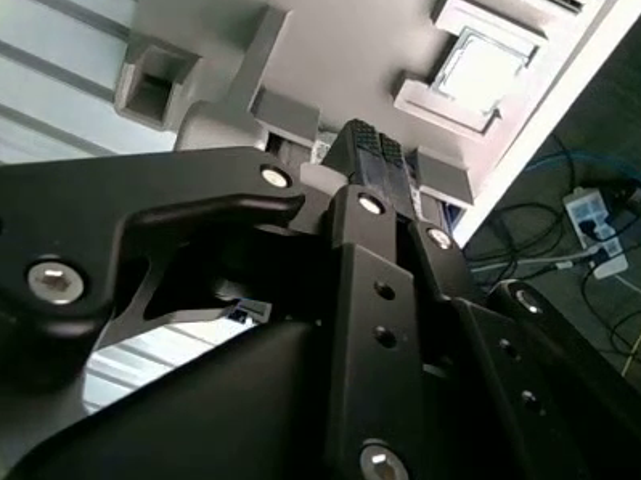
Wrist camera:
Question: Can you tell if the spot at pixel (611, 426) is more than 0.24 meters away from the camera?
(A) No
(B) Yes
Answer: A

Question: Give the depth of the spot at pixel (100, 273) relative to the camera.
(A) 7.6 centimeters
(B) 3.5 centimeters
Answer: A

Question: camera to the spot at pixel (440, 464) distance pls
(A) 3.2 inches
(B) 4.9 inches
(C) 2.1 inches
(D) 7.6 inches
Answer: A

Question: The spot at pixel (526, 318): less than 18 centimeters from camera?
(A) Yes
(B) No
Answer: A

